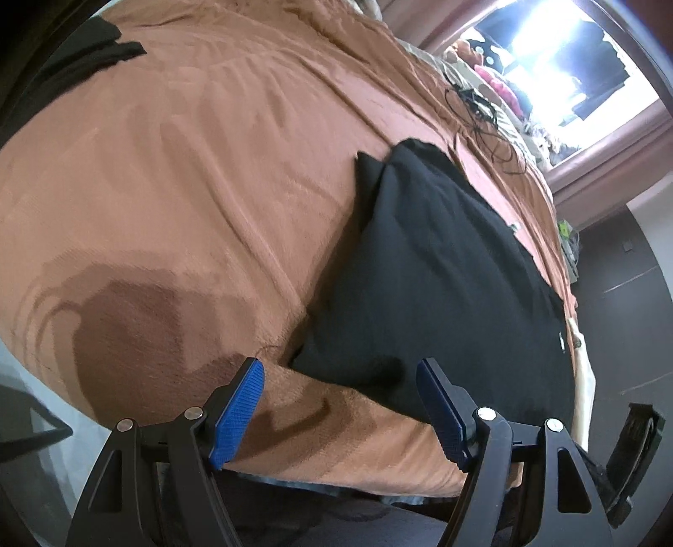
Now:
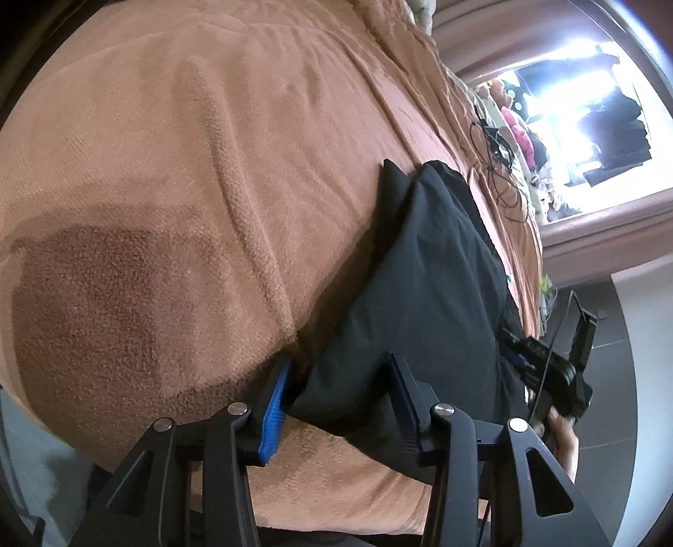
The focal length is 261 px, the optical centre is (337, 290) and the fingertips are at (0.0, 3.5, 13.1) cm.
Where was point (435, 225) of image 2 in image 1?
[413, 198]
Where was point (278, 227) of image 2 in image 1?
[273, 232]
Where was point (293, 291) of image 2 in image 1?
[296, 278]
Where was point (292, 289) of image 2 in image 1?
[295, 276]
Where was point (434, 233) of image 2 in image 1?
[412, 205]
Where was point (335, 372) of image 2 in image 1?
[327, 339]
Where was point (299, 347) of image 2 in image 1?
[309, 318]
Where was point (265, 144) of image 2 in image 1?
[248, 172]
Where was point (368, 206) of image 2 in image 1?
[348, 196]
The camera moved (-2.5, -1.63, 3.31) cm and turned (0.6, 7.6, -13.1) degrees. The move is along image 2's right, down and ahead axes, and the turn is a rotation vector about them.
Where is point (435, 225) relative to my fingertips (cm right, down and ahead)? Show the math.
Match in image 1: (413, 198)
Lens distortion: small
Corrected for the turn = (413, 198) rotated by (-0.6, -7.6, 13.1) degrees = (394, 219)
Disparity in x = 394 − 435 = -41 px
Pixels from centre = 394 − 337 = 57 px
Depth = (focal length × move right − pixels from centre × move ahead) ÷ disparity = (261 × (-2.5) − 57 × 3.31) ÷ (-41) = (-652.5 − 188.67) ÷ (-41) = -841.17 ÷ (-41) = 20.5 cm
Right of the camera ≈ 8.2 cm
Down from the camera ≈ -5.5 cm
Offset = (right, down, depth) − fingertips = (8.2, -5.5, 20.5) − (0.0, 3.5, 13.1) = (8.2, -9.0, 7.4) cm
Is that point where the fingertips would close? no
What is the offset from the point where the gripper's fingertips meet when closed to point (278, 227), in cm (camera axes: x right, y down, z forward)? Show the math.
Match in image 1: (273, 232)
Lens distortion: small
Corrected for the turn = (273, 232) rotated by (-0.6, -7.6, 13.1) degrees = (251, 215)
Disparity in x = 251 − 278 = -27 px
Pixels from centre = 251 − 337 = -86 px
Depth = (focal length × move right − pixels from centre × move ahead) ÷ disparity = (261 × (-2.5) − (-86) × 3.31) ÷ (-27) = (-652.5 − (-284.66)) ÷ (-27) = -367.84 ÷ (-27) = 13.6 cm
Right of the camera ≈ -3.2 cm
Down from the camera ≈ -3.4 cm
Offset = (right, down, depth) − fingertips = (-3.2, -3.4, 13.6) − (0.0, 3.5, 13.1) = (-3.2, -6.9, 0.5) cm
Is that point where the fingertips would close? no
